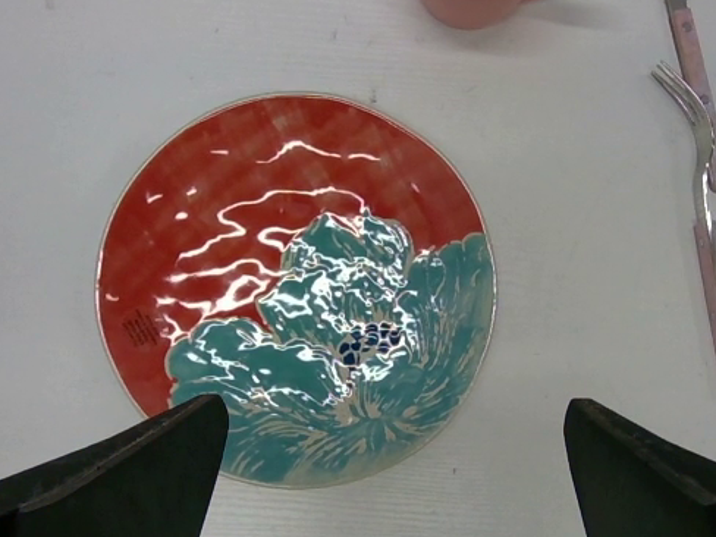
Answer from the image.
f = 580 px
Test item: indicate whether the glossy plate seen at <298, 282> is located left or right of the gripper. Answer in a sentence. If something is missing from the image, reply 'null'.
The glossy plate seen at <298, 282> lies to the gripper's left.
